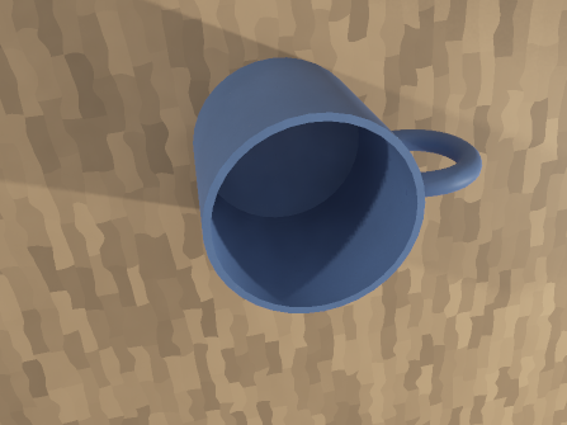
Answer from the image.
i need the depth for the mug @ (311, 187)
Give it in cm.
28.0

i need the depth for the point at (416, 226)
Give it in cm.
21.3

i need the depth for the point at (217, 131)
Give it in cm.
21.3

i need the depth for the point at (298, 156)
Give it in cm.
27.1

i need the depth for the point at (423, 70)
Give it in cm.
26.6

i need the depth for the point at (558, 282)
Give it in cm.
34.8

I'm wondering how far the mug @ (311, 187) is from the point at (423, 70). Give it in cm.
7.7

